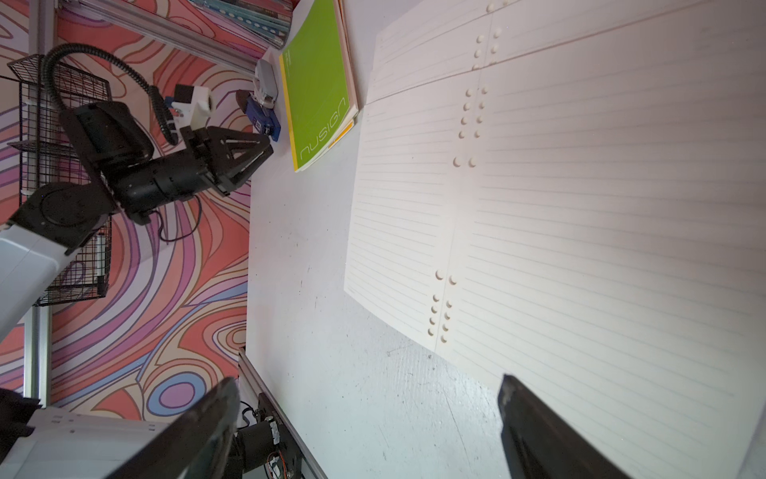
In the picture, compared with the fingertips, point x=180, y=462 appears lower.
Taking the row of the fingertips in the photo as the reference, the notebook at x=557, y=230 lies above it.
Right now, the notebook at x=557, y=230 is 0.145 metres from the gripper tips.
